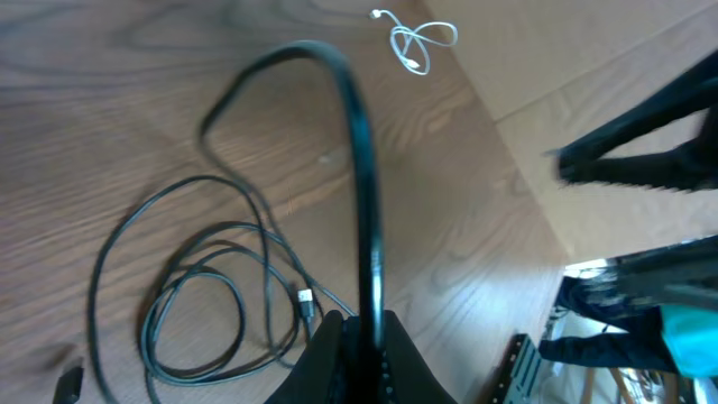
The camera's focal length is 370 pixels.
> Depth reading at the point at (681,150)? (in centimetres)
~16.2 cm.
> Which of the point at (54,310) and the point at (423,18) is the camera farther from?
The point at (423,18).
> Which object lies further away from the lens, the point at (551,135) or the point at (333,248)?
The point at (551,135).
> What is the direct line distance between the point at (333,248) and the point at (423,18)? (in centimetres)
~62.0 cm.
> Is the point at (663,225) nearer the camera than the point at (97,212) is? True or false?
False.
